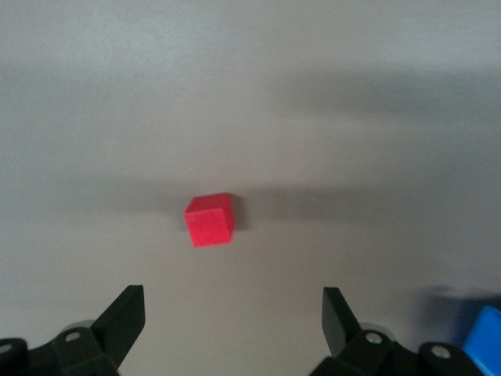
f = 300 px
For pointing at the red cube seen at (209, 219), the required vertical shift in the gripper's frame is up.
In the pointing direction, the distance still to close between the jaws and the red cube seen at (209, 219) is 90 millimetres.
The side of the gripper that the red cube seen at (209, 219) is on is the left.
